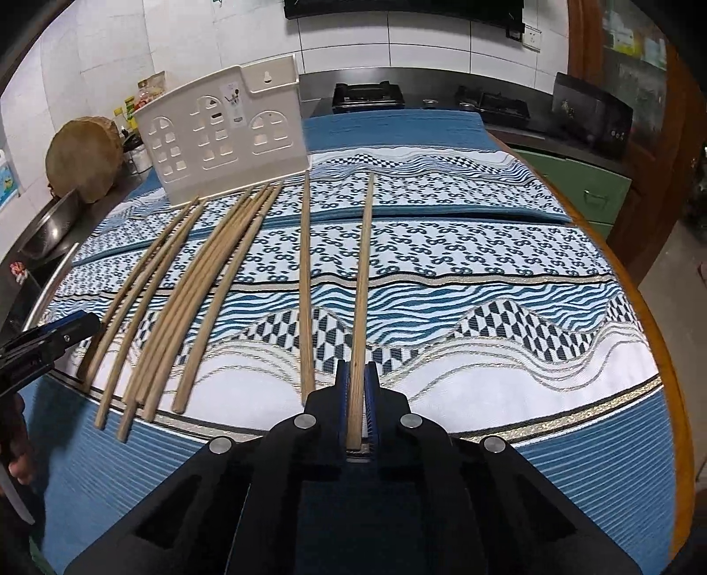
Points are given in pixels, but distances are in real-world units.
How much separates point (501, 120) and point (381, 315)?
0.815m

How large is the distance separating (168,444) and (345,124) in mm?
471

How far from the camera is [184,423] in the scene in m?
0.119

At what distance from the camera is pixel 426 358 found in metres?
0.134

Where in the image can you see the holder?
[221,137]

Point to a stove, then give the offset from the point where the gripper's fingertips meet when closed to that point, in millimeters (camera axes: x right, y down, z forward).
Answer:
[369, 95], offset (50, -638, 503)

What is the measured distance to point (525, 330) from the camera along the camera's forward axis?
136 mm

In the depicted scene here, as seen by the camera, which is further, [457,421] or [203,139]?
[203,139]

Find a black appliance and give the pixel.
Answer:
(590, 115)

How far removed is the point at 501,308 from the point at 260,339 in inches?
5.69

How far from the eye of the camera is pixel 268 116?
22.1 cm

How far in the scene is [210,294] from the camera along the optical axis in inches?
7.04

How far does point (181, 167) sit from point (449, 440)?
1.126 feet

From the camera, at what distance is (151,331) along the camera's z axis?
155 mm

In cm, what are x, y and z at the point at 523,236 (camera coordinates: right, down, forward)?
(14.1, -5.3, 18.7)

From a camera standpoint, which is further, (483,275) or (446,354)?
(483,275)

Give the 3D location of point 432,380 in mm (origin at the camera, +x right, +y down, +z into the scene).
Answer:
(40, 39, 126)

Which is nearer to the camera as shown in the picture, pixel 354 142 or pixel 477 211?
pixel 477 211

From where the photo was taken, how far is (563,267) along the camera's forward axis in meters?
0.164

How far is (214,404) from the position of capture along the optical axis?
126mm
